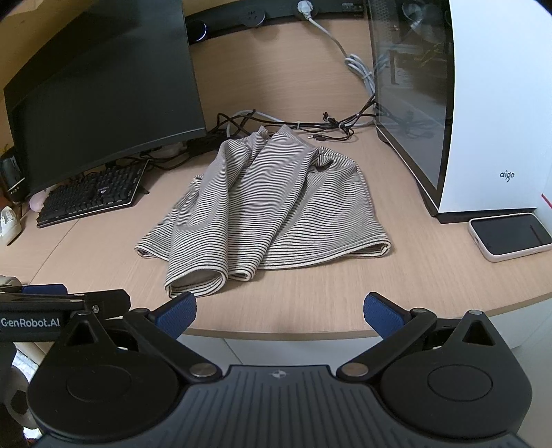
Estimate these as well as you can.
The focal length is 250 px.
Depth-wise, of the surface at x=441, y=295 and the surface at x=236, y=46, the nearer is the surface at x=441, y=295.
The surface at x=227, y=346 sits 23cm from the camera.
The surface at x=483, y=274 sits 22cm from the camera.
Straight-line distance, the surface at x=236, y=46 to the surface at x=483, y=274: 67cm.
From the camera, the surface at x=165, y=89 is more distant than the surface at x=450, y=108 by 20cm.
From the surface at x=441, y=295 to the surface at x=227, y=346 it is 22cm.
